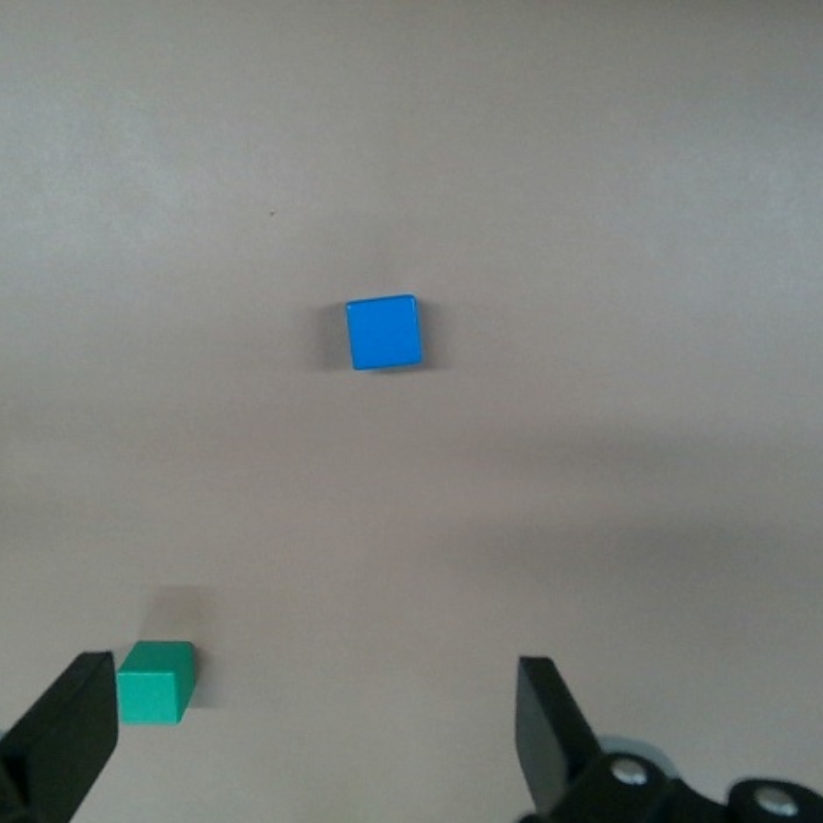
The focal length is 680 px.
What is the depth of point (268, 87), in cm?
50.2
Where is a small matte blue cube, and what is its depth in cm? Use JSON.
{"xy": [383, 325], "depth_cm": 48.9}
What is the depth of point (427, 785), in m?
0.630
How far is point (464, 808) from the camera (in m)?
0.636
